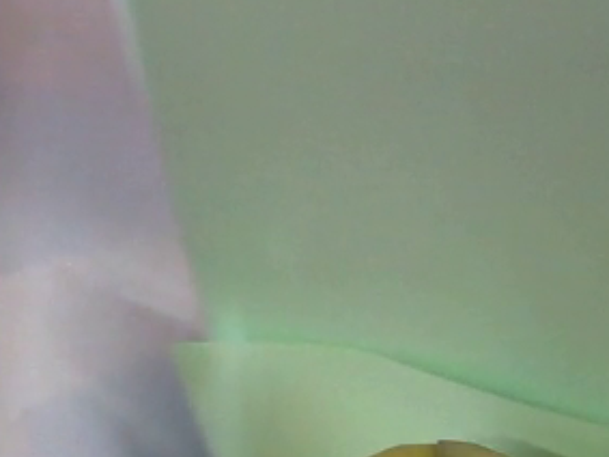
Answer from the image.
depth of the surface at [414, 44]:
4 in
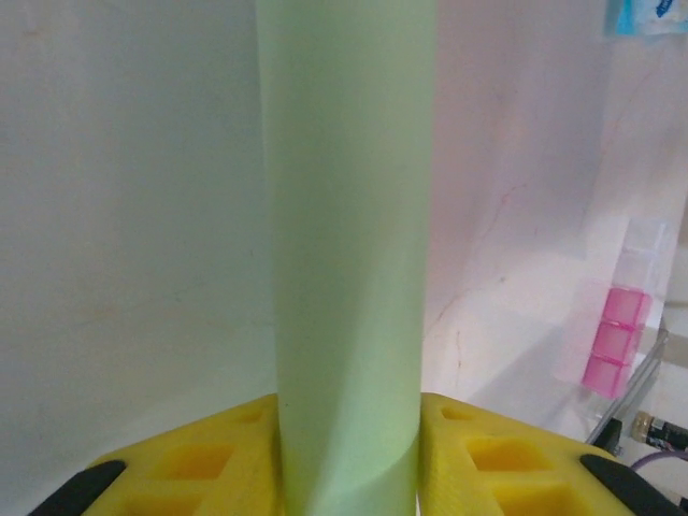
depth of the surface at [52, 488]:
3 in
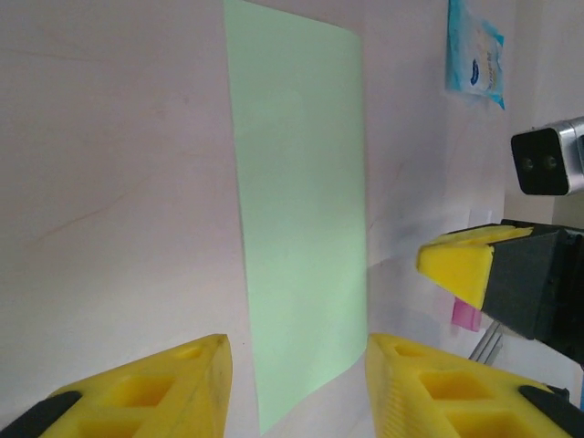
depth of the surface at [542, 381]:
26 in
